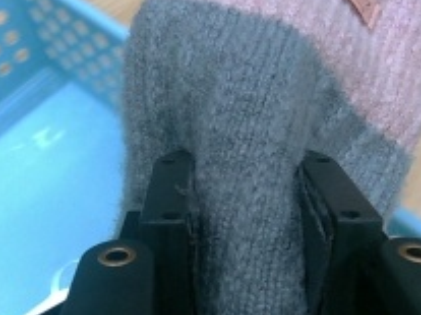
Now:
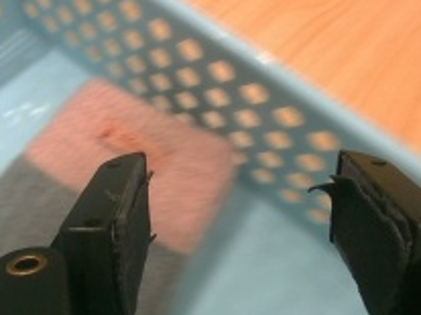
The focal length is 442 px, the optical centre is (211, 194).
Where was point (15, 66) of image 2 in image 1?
[40, 96]
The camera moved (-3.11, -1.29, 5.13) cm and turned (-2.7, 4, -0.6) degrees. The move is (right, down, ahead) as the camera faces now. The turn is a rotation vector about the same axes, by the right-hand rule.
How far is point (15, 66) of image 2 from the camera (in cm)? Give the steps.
Same point in image 1: (40, 96)
Lens distortion: small
Without the rotation = (40, 96) rotated by (2.7, -4, 0.6) degrees = (2, 68)
Disparity in x = 2 - 15 = -13 px
Pixels from centre = 2 - 211 = -209 px
Depth = (focal length · move right - pixels from centre · move ahead) / disparity = (442 · (-3.11) - (-209) · 5.13) / (-13) = (-1374.62 - (-1072.17)) / (-13) = -302.45 / (-13) = 23.3 cm
